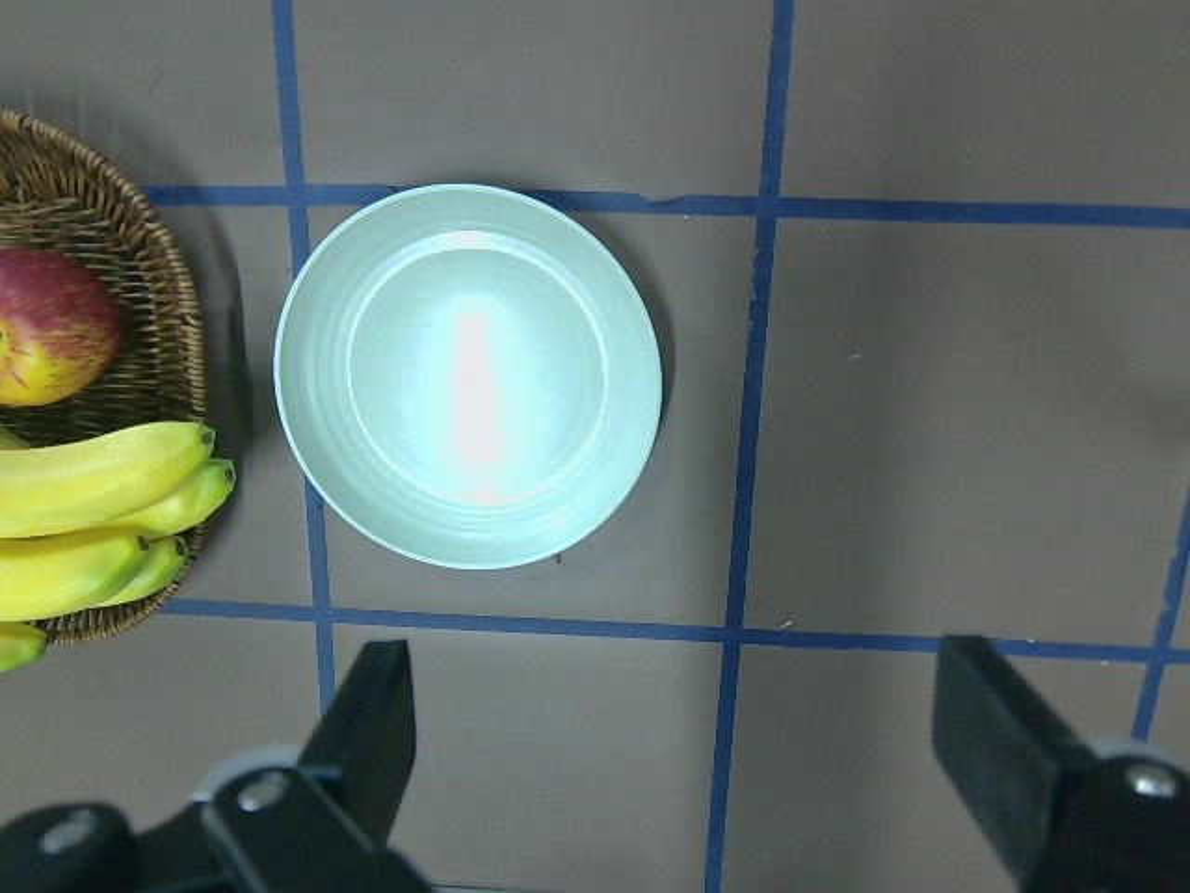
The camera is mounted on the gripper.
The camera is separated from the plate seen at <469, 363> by 456 mm.
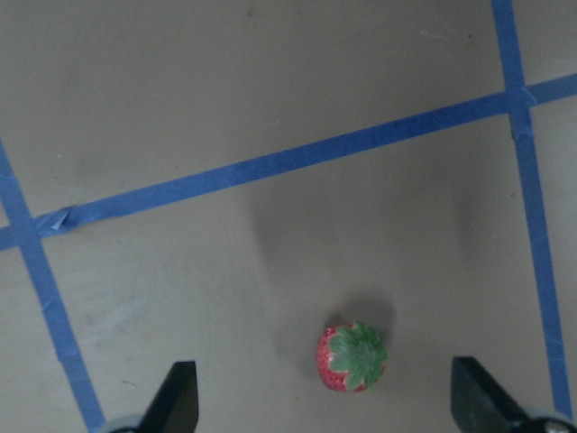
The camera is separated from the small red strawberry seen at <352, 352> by 184 mm.
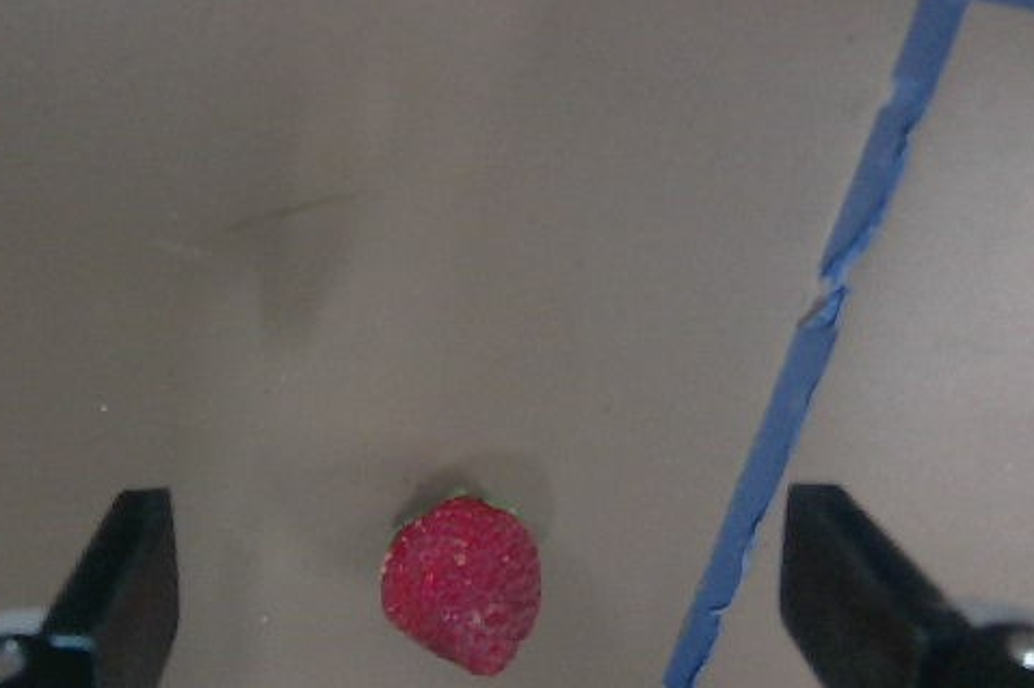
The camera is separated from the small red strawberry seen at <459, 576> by 192 mm.
